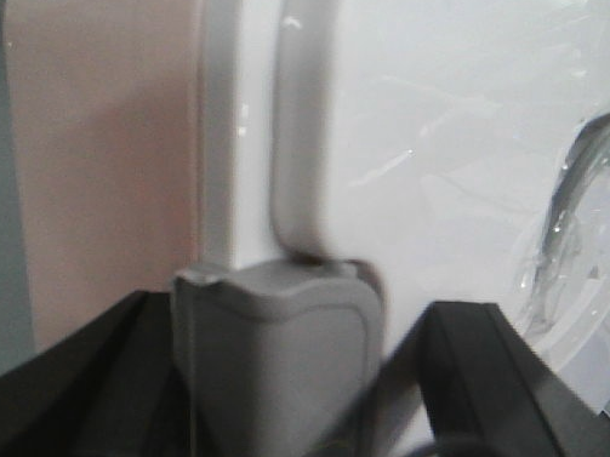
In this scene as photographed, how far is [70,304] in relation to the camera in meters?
0.132

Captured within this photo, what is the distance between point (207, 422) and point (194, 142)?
0.141 ft

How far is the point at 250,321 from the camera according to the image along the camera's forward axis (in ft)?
0.270

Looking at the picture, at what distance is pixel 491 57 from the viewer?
110mm

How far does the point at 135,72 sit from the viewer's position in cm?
9.3

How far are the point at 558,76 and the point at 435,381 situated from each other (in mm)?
77

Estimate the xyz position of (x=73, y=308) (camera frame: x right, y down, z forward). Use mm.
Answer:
(-50, 17, 132)

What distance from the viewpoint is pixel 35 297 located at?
0.144 metres

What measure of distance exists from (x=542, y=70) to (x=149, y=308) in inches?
3.71

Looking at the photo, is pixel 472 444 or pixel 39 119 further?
pixel 39 119

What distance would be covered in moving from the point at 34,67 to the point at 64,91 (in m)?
0.011

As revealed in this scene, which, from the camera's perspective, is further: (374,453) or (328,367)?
(374,453)

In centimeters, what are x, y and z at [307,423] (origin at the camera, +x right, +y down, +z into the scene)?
(0.0, 3.1, 9.6)

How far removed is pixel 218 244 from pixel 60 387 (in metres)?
0.028

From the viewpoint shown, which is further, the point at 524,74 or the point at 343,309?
the point at 524,74

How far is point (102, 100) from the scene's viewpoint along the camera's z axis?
0.100 metres

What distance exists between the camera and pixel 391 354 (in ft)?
0.360

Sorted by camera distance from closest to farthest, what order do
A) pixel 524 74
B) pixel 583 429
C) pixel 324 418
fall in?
pixel 583 429, pixel 324 418, pixel 524 74

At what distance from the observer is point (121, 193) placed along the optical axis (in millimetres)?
104

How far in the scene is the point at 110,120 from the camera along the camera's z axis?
3.95 inches

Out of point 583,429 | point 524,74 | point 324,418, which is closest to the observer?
point 583,429

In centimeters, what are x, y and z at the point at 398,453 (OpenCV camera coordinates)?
(2.0, 4.8, 13.1)

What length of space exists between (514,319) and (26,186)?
0.424 feet
